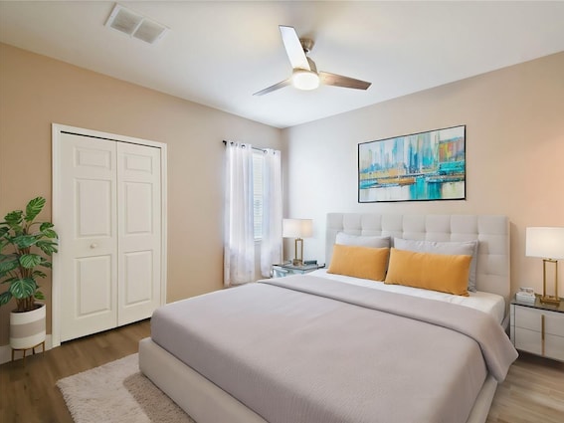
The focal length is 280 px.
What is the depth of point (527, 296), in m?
2.45
